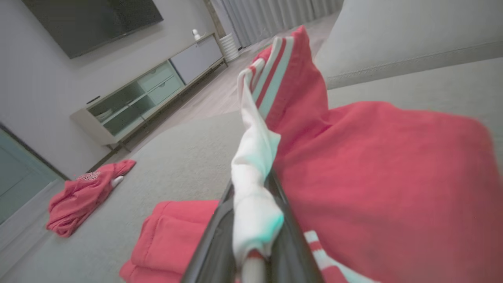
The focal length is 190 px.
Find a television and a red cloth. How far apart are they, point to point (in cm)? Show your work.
Television: pixel (84, 24), depth ≈ 167.3 cm
Red cloth: pixel (74, 203), depth ≈ 32.3 cm
Difference in the image plane ≈ 177.1 cm
Depth difference = 167.3 − 32.3 = 135.0 cm
Distance = √(difference in the image plane² + depth difference²) = √(177.1² + 135.0²) = 222.7 cm
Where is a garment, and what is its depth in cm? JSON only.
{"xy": [386, 169], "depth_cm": 13.1}
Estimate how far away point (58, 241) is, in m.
0.327
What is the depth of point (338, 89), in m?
0.297
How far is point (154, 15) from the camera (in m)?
2.199
